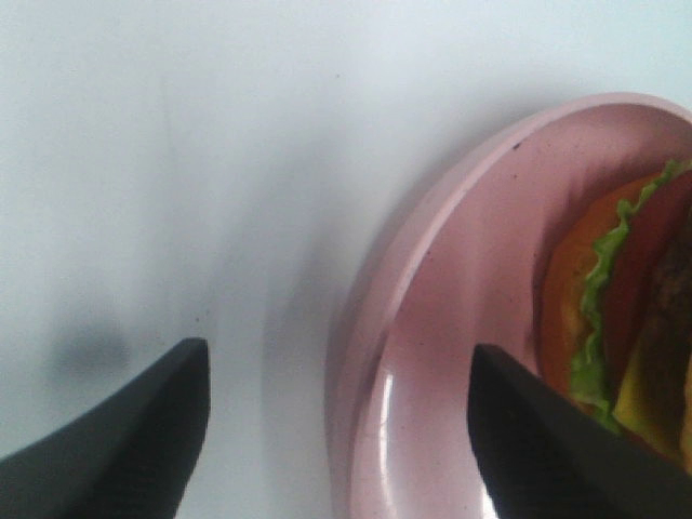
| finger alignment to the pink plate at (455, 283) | right 33 mm, up 3 mm |
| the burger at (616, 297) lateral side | right |
